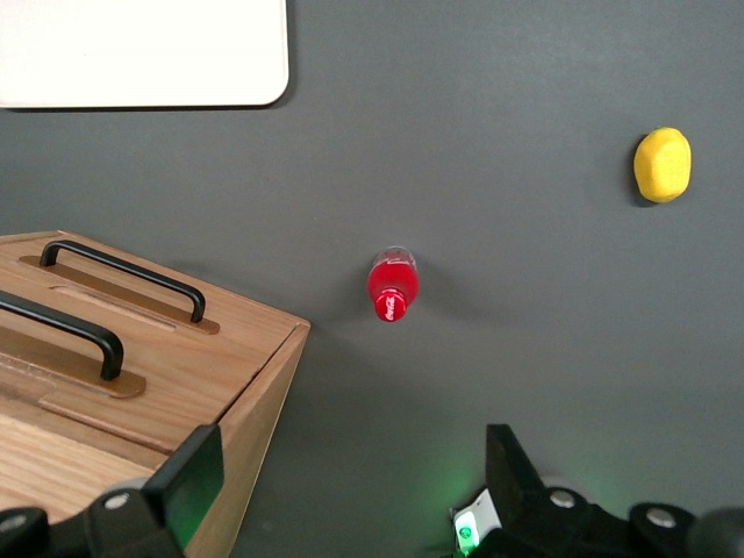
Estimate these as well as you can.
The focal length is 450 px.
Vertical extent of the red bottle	184 mm
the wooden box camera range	389 mm
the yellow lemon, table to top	41 mm
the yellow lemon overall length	80 mm
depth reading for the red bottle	421 mm
